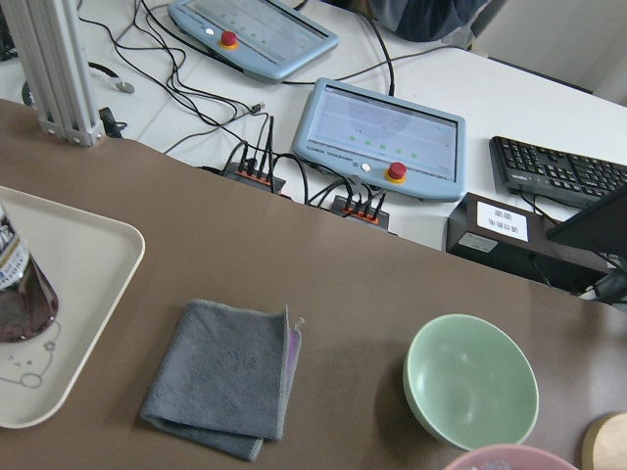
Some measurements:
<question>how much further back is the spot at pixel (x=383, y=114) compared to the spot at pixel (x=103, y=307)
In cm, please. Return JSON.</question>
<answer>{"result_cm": 38.7}</answer>
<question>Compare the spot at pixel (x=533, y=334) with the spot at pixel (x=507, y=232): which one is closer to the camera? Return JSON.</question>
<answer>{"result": "spot at pixel (x=533, y=334)"}</answer>
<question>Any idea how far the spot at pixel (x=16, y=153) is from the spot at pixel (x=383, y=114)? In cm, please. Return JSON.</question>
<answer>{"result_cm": 59.2}</answer>
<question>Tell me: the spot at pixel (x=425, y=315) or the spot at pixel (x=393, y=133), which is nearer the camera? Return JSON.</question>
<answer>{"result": "spot at pixel (x=425, y=315)"}</answer>
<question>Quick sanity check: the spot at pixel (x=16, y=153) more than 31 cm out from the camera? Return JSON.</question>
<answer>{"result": true}</answer>
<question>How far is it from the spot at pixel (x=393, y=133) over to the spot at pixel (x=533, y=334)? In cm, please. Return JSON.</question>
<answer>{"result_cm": 42.6}</answer>
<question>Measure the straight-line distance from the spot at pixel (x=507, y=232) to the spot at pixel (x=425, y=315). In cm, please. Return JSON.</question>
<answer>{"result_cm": 22.7}</answer>
